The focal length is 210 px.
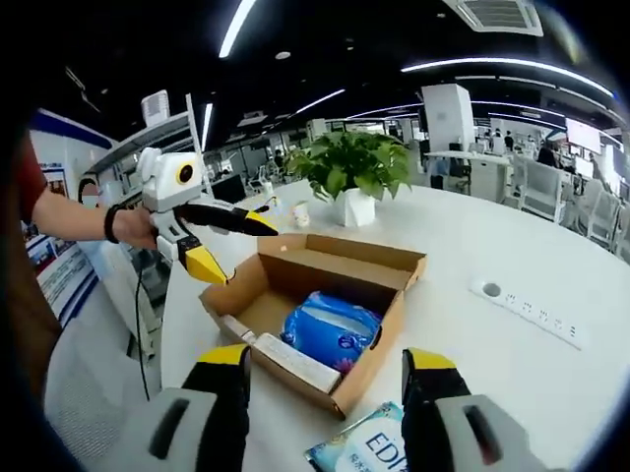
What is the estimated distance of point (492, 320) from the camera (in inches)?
9.53

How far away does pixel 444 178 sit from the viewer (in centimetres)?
346.0

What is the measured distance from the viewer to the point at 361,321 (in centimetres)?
24.5

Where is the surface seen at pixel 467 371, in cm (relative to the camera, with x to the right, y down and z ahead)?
(18.5, 15.6, 19.2)

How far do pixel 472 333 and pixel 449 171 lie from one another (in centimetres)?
422.0

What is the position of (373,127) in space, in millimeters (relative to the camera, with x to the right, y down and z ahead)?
(1432, -3775, 5291)

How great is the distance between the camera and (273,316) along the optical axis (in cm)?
35.8

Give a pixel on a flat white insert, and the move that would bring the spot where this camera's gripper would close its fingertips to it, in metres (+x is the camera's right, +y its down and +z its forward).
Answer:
(284, 359), offset (-0.057, 0.065, 0.080)

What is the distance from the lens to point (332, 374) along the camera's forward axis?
0.184 meters

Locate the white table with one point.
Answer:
(512, 255)

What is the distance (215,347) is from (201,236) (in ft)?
2.665

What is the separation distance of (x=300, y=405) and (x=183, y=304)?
1.360 feet

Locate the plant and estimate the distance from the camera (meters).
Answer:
(353, 168), 0.534 meters

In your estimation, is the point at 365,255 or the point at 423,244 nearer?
the point at 365,255

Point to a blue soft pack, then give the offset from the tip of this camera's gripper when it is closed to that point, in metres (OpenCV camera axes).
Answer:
(331, 329), offset (-0.005, 0.039, 0.114)

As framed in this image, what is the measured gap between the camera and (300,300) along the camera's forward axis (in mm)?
378

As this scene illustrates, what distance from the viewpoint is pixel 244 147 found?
17.090ft

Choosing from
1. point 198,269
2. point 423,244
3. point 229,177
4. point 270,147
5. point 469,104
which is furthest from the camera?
point 270,147

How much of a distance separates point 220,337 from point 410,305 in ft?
1.138

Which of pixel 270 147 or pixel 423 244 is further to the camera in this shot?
pixel 270 147

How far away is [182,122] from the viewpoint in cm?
151.7
